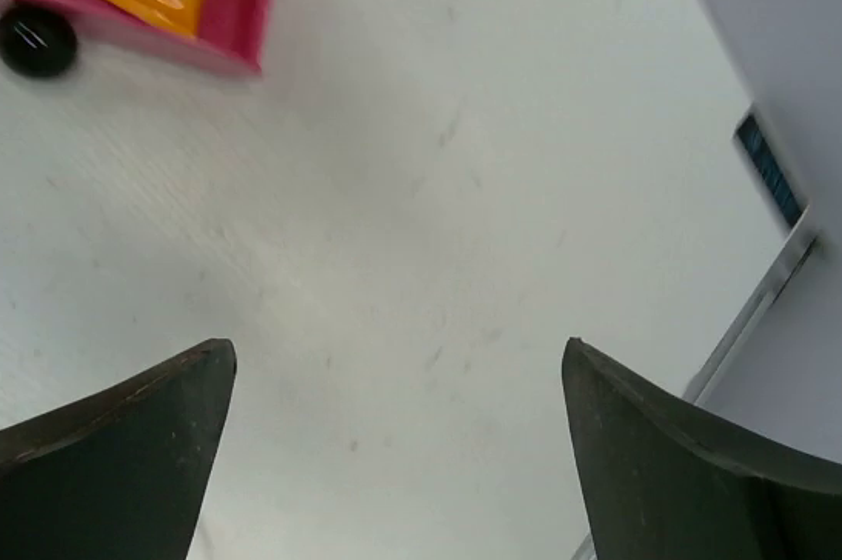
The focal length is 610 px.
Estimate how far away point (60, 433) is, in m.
0.086
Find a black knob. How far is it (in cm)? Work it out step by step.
Position in the image: (37, 43)
Opposite edges: (36, 6), (36, 77)
Size in pixels = 77 - 6 = 71 px
Actual size ≈ 2.6 cm
Depth = focal length · actual size / size in pixels = 610 · 2.6 / 71 = 22.3 cm
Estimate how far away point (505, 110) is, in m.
0.373
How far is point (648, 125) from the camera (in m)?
0.430
